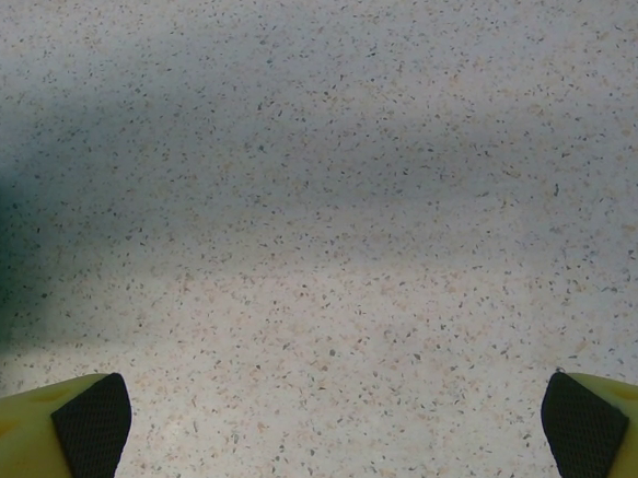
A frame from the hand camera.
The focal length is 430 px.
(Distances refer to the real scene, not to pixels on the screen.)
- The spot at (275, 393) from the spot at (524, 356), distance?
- 14.8cm
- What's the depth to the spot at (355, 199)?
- 27.7cm
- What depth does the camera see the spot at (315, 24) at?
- 31.0cm
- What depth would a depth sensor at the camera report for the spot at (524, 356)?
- 24.1cm
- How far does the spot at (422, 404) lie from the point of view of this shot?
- 24.5cm
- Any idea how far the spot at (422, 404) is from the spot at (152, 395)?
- 16.7cm
